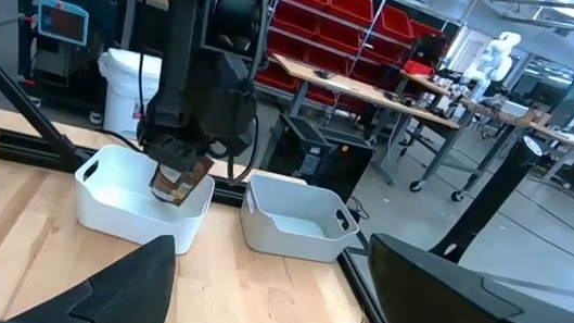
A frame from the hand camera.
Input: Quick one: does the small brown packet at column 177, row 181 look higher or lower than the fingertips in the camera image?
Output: higher
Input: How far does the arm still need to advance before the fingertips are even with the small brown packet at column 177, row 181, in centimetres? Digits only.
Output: 41.1
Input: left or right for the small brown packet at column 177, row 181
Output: left
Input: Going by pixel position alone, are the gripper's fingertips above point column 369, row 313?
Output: yes
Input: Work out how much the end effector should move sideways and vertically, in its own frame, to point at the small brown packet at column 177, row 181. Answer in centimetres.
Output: left by 10.0, then down by 12.1
